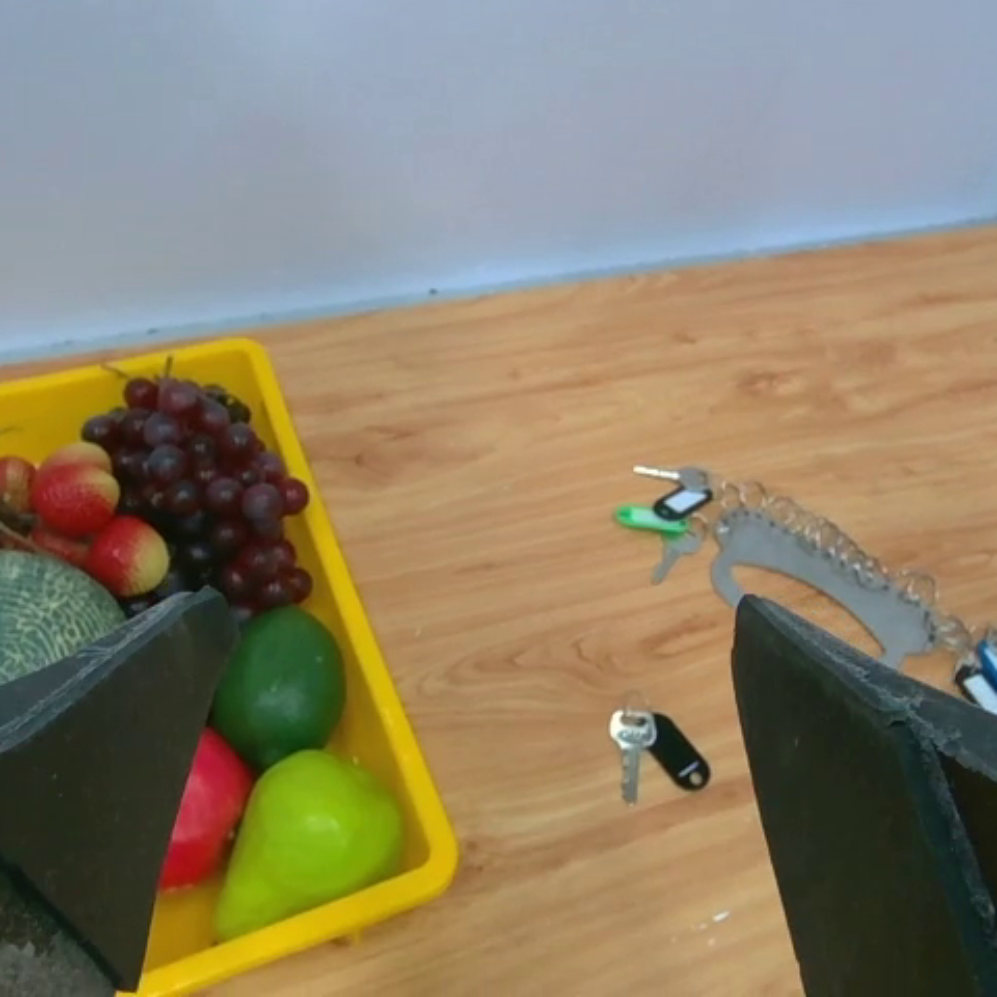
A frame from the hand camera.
Is the silver key seen at column 630, row 721 left or right of the robot hand?
Right

How far forward along the approach axis does the silver key seen at column 630, row 721 sit relative to the gripper's fingertips? Roughly is fine.
~0.14m

